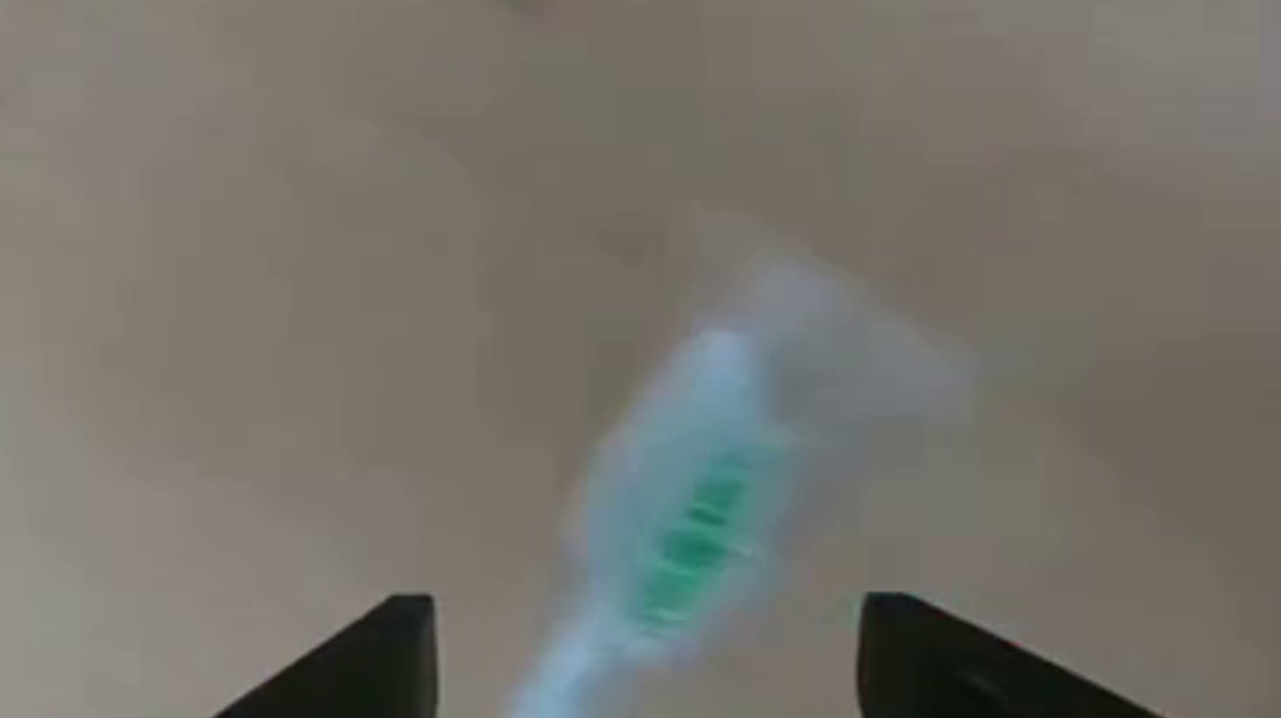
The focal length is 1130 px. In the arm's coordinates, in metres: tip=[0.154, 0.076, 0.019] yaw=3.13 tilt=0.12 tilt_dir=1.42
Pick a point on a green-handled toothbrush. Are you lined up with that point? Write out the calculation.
Green-handled toothbrush: at (659, 565)
Going straight down, the gripper lands at: (629, 485)
Offset right in the picture ≈ 0.004 m
Offset up in the picture ≈ -0.012 m
Picture right, in the arm's axes = (cos(yaw), sin(yaw)) = (cos(3.13), sin(3.13)) = (-1.000, 0.012)
Picture up, in the arm's axes = (-sin(yaw), cos(yaw)) = (-0.012, -1.000)
Move = offset right * picture right + offset up * picture up = 0.004 * (-1.000, 0.012) + (-0.012) * (-0.012, -1.000) = (-0.004, 0.012) m
New position = tip + move = (0.154, 0.076) + (-0.004, 0.012) = (0.150, 0.088) m
Length of the move = sqrt((-0.004)^2 + 0.012^2) = 0.013 m
Lined up (within 0.02 m)? 0.013 < 0.02, so yes
